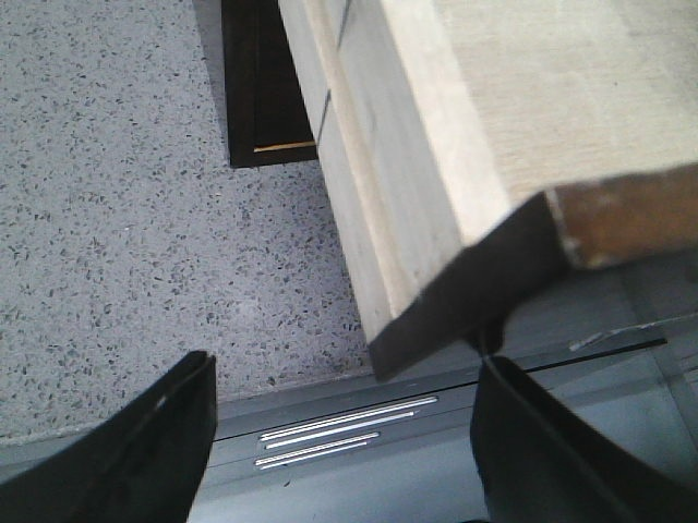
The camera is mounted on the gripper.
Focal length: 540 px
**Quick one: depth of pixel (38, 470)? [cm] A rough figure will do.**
About 7 centimeters.

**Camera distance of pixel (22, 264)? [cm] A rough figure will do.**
Looks like 23 centimeters.

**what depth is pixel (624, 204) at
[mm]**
56 millimeters or so.

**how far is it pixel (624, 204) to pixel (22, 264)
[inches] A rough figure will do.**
I'd say 10 inches.

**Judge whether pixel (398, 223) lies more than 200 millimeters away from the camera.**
No

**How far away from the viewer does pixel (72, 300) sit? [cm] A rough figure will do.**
About 23 centimeters.

